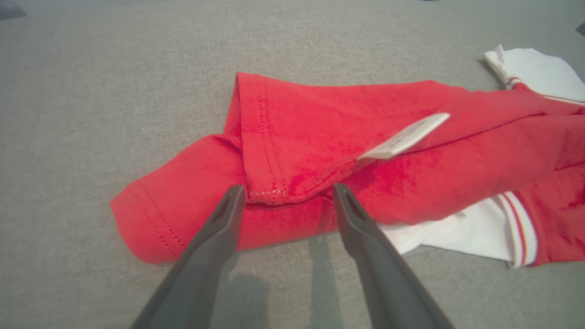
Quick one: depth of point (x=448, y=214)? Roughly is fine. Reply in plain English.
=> Point (x=448, y=214) appears at a camera distance of 0.14 m.
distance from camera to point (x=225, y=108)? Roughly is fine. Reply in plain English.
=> The scene depth at point (x=225, y=108) is 0.16 m.
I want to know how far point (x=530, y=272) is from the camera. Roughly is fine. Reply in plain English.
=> Measured from the camera, point (x=530, y=272) is 0.16 m away.
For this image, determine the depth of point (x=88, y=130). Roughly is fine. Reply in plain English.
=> Point (x=88, y=130) appears at a camera distance of 0.14 m.
